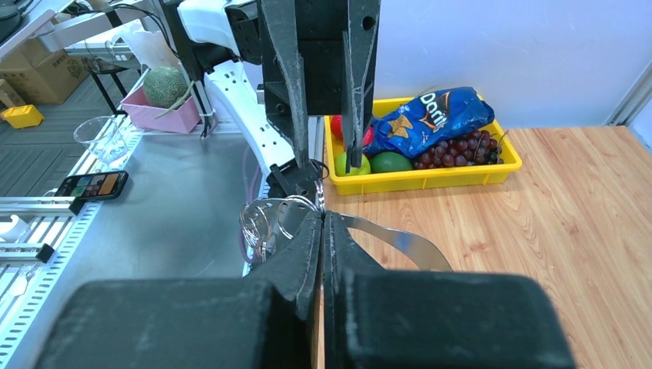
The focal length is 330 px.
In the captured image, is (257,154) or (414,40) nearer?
(257,154)

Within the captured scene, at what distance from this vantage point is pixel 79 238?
0.64 metres

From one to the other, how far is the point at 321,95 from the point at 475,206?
20.54 inches

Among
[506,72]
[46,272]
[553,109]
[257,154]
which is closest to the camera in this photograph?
[257,154]

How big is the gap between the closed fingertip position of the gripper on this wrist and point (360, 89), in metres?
0.07

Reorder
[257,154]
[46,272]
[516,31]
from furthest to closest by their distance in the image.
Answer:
[516,31] → [46,272] → [257,154]

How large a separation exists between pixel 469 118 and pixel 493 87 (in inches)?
8.60

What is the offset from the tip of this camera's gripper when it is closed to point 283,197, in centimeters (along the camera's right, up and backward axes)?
(-5.7, -0.6, -38.1)

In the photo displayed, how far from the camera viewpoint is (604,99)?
771 millimetres

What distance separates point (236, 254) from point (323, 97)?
0.45 meters

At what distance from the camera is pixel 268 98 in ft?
0.71

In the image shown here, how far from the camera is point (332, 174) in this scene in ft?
2.09

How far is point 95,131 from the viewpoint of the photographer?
0.75 metres

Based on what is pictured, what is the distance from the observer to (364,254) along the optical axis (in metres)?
0.10

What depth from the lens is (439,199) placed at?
0.66 m

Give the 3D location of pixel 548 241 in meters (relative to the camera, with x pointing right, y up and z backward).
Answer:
(0.402, -0.104, -0.582)

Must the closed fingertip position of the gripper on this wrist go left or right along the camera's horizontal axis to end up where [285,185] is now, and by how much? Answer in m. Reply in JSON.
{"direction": "left", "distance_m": 0.052}

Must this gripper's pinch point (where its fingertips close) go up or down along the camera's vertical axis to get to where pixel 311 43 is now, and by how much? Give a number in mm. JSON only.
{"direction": "up", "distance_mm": 106}

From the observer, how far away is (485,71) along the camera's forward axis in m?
0.74

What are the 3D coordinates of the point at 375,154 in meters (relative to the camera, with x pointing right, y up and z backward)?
(0.108, 0.058, -0.677)

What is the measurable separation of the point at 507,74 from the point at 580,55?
143 millimetres

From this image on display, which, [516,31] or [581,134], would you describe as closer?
[516,31]

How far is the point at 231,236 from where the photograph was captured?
0.62 metres

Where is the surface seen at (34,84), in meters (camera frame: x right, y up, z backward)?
(-2.045, 0.692, -2.315)

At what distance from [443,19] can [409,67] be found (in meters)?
0.12

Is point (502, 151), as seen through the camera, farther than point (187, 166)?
No

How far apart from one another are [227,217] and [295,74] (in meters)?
0.53
